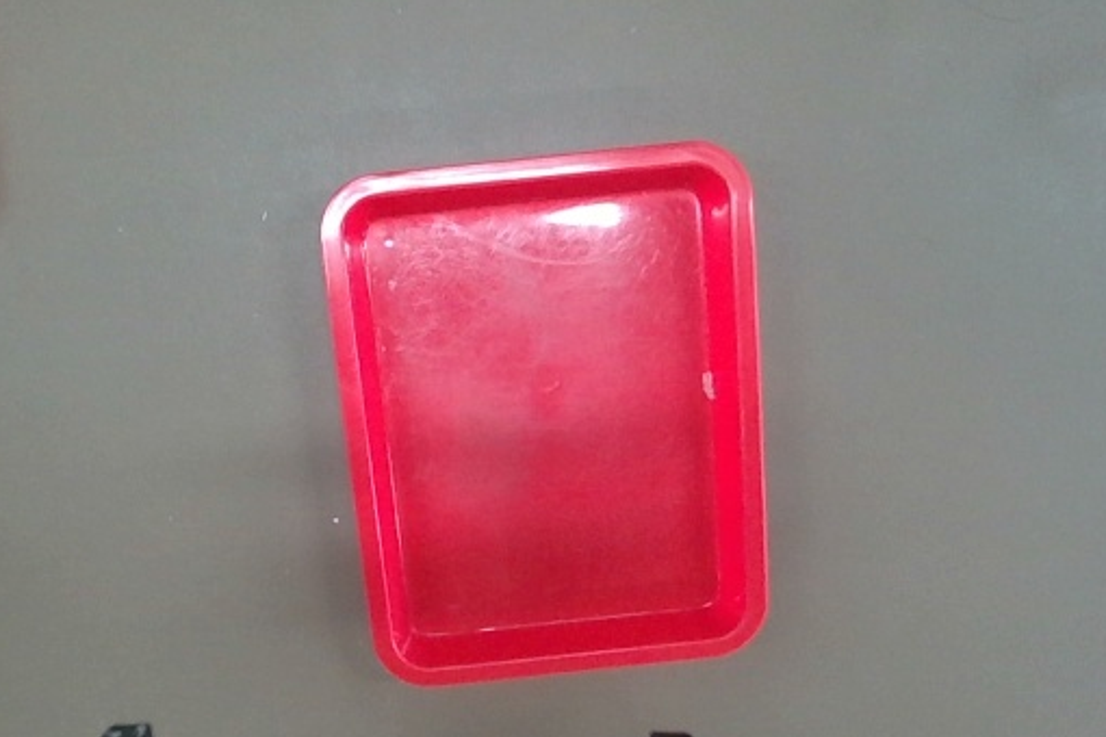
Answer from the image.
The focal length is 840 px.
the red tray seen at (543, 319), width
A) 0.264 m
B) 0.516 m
A) 0.264 m
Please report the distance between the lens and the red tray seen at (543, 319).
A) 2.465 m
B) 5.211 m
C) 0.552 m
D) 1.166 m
C) 0.552 m
